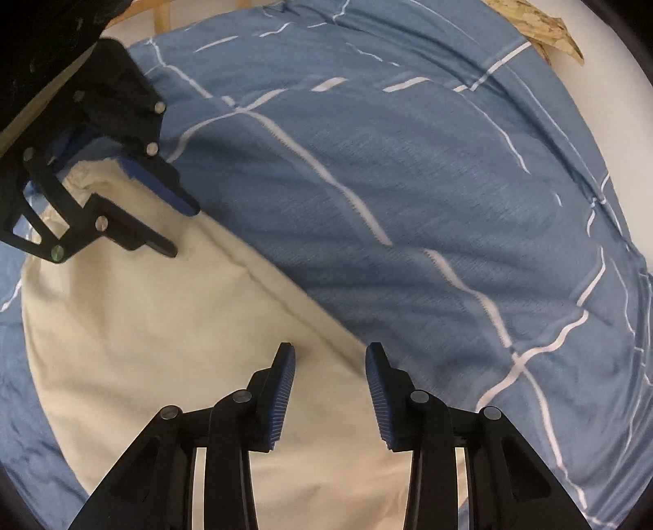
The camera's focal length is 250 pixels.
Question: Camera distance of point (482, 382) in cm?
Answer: 13.3 centimetres

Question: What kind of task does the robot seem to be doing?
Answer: Handling cloth, perhaps folding or arranging it

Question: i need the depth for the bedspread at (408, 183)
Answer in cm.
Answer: 16.2 centimetres

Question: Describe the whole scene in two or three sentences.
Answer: A large blue cloth with broken white lines fills much of the view, with a plain cream-coloured cloth next to it on the left and bottom. A pair of black gripper jaws reaches in from the bottom edge, and another black gripper is at the upper left, touching or close to the cream cloth. Part of a pale surface shows at the upper right.

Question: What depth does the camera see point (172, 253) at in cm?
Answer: 12.2 centimetres

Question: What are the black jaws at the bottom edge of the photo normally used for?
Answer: Gripping and holding objects

